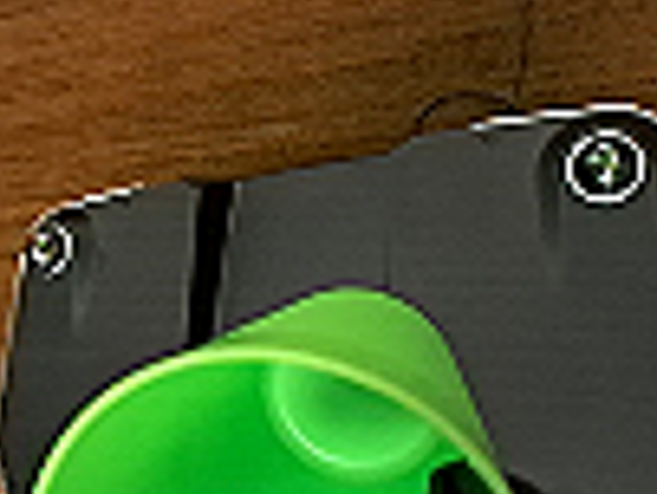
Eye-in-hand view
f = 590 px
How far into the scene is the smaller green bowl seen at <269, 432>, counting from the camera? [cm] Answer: Approx. 18.3 cm.
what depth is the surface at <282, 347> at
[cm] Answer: Approx. 12.3 cm.
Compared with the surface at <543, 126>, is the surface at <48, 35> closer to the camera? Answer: No.
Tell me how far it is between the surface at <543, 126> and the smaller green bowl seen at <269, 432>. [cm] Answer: Approx. 35.8 cm.
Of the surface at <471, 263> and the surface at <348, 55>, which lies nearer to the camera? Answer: The surface at <471, 263>.
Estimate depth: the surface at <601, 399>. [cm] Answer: Approx. 40.3 cm.
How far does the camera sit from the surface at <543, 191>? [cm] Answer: Approx. 44.2 cm.
